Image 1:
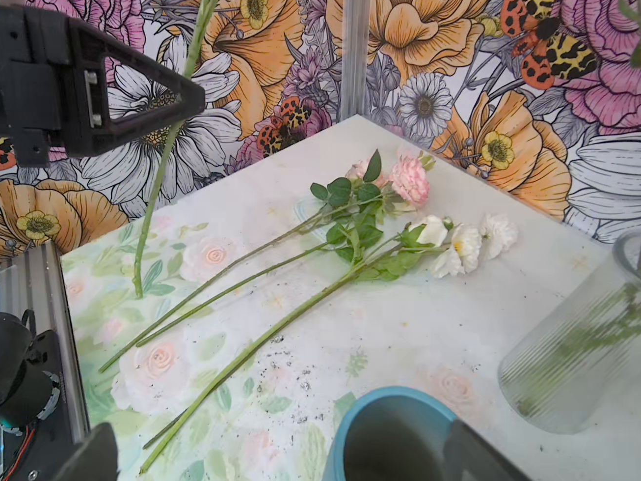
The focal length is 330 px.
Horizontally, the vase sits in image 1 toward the right.
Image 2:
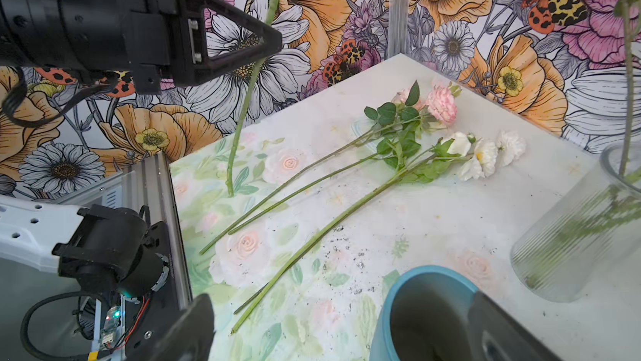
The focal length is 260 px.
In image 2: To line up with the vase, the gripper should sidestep right.
